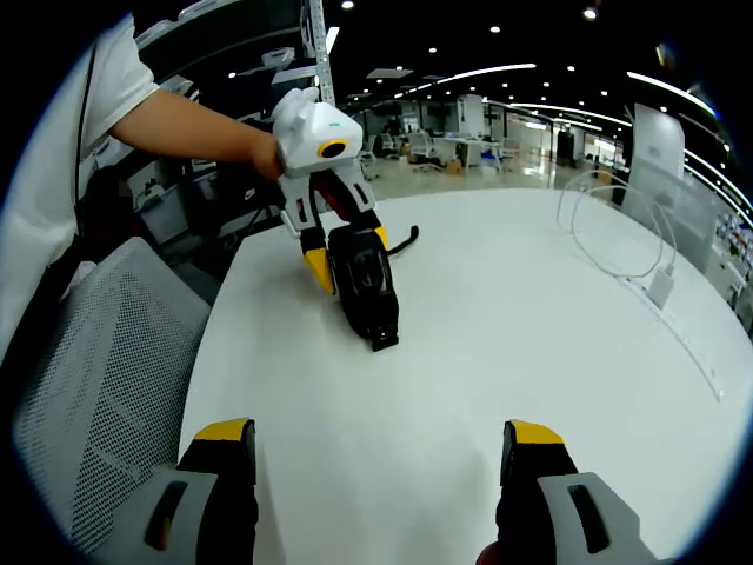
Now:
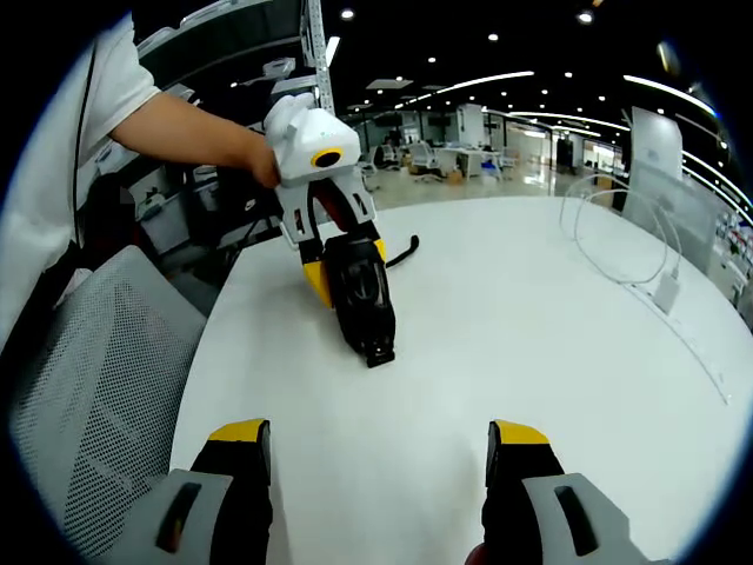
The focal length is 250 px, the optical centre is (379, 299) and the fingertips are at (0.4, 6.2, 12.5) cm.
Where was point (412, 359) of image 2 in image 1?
[414, 345]
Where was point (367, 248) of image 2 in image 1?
[370, 238]
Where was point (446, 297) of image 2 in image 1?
[446, 285]
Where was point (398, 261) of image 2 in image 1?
[398, 250]
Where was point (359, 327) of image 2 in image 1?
[363, 314]
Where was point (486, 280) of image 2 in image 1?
[485, 270]
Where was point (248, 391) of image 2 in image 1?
[254, 378]
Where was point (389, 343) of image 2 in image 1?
[393, 327]
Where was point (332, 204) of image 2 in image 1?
[332, 194]
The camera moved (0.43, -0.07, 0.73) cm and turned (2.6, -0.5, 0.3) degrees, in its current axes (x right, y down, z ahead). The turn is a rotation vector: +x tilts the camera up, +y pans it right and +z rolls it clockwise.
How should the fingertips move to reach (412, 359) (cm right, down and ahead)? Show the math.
Match in image 1: (414, 345)
Lens distortion: small
Corrected for the turn = (414, 345) rotated by (-2.6, 0.5, -0.3) degrees = (417, 357)
Parallax in x = 417 - 412 = 5 px, too small to triangulate
Estimated depth ≈ 19.9 cm
Right of the camera = (x - centre x) · depth / focal length = (412 - 379) · 19.9 / 250 = 2.6 cm
Down from the camera = (y - centre y) · depth / focal length = (359 - 299) · 19.9 / 250 = 4.8 cm
From the fingertips = (right, down, depth) - fingertips = (2.6, 4.8, 19.9) - (0.4, 6.2, 12.5) = (2.2, -1.4, 7.4) cm
If I closed now, would that point be between the fingertips? no
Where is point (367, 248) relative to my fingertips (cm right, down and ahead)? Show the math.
Match in image 1: (370, 238)
Lens distortion: small
Corrected for the turn = (370, 238) rotated by (-2.6, 0.5, -0.3) degrees = (372, 250)
Parallax in x = 372 - 367 = 5 px, too small to triangulate
Estimated depth ≈ 19.7 cm
Right of the camera = (x - centre x) · depth / focal length = (367 - 379) · 19.7 / 250 = -0.9 cm
Down from the camera = (y - centre y) · depth / focal length = (248 - 299) · 19.7 / 250 = -4.0 cm
From the fingertips = (right, down, depth) - fingertips = (-0.9, -4.0, 19.7) - (0.4, 6.2, 12.5) = (-1.3, -10.2, 7.2) cm
If I closed now, would that point be between the fingertips? no
